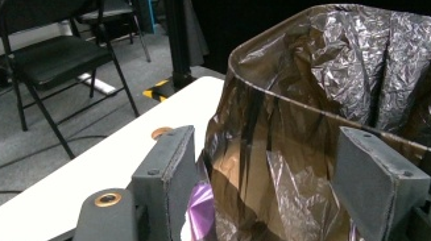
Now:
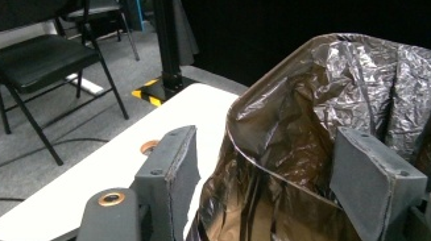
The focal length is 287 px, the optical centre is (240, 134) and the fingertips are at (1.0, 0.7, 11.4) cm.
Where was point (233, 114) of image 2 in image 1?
[236, 57]
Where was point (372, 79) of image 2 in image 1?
[367, 45]
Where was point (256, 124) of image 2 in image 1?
[257, 71]
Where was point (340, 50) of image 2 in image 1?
[337, 19]
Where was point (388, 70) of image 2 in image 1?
[381, 36]
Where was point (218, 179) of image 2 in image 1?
[222, 112]
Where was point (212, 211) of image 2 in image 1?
[217, 142]
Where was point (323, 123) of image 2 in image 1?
[320, 83]
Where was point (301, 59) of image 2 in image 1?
[299, 23]
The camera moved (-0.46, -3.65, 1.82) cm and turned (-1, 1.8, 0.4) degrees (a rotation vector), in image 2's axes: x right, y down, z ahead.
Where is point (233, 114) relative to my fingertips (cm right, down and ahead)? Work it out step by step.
Same point in image 1: (236, 57)
Lens distortion: small
Without the rotation = (236, 57) rotated by (1, -1.8, -0.4) degrees = (226, 52)
Parallax in y = 52 - 114 = -62 px
Pixels from centre = 52 - 134 = -82 px
Depth = (focal length * move down - pixels from centre * move ahead) / parallax = (287 * (-3.65) - (-82) * 1.82) / (-62) = (-1047.55 - (-149.24)) / (-62) = -898.31 / (-62) = 14.5 cm
Right of the camera = (x - centre x) * depth / focal length = (233 - 240) * 14.5 / 287 = -0.4 cm
Down from the camera = (y - centre y) * depth / focal length = (114 - 134) * 14.5 / 287 = -1.0 cm
From the fingertips = (right, down, depth) - fingertips = (-0.4, -1.0, 14.5) - (1.0, 0.7, 11.4) = (-1.4, -1.7, 3.1) cm
Between the fingers? no
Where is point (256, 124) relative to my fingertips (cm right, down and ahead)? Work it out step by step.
Same point in image 1: (257, 71)
Lens distortion: small
Without the rotation = (257, 71) rotated by (1, -1.8, -0.4) degrees = (248, 66)
Parallax in y = 66 - 124 = -58 px
Pixels from centre = 66 - 134 = -68 px
Depth = (focal length * move down - pixels from centre * move ahead) / parallax = (287 * (-3.65) - (-68) * 1.82) / (-58) = (-1047.55 - (-123.76)) / (-58) = -923.79 / (-58) = 15.9 cm
Right of the camera = (x - centre x) * depth / focal length = (256 - 240) * 15.9 / 287 = 0.9 cm
Down from the camera = (y - centre y) * depth / focal length = (124 - 134) * 15.9 / 287 = -0.6 cm
From the fingertips = (right, down, depth) - fingertips = (0.9, -0.6, 15.9) - (1.0, 0.7, 11.4) = (-0.1, -1.3, 4.5) cm
Between the fingers? no
